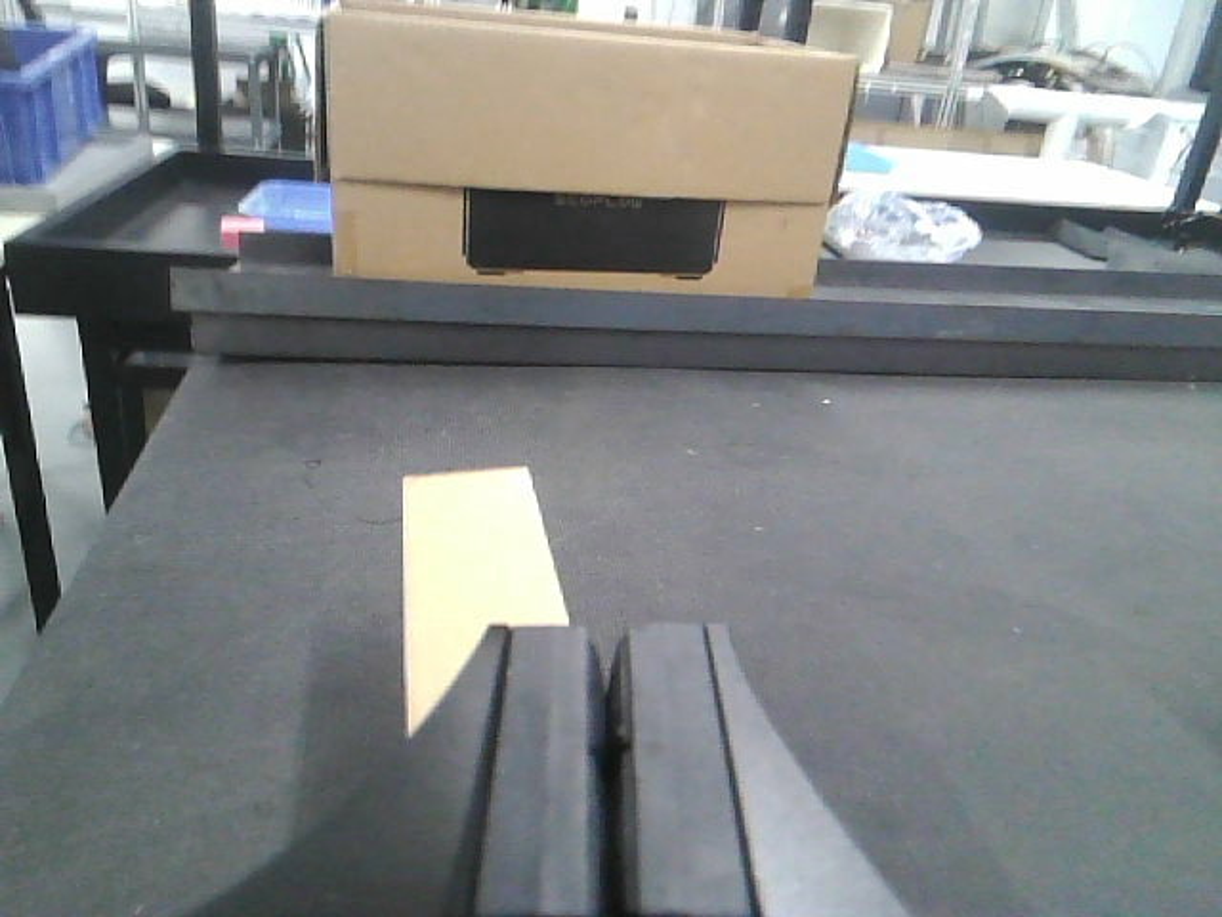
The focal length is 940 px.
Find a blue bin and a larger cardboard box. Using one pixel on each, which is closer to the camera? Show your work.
Blue bin: at (48, 96), depth ≈ 140.6 cm
Larger cardboard box: at (524, 148), depth ≈ 83.5 cm
Comparison: 83.5 < 140.6
Closer to the camera: larger cardboard box
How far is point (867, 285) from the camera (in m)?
1.167
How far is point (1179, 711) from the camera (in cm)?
53.9
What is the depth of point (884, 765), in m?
0.480
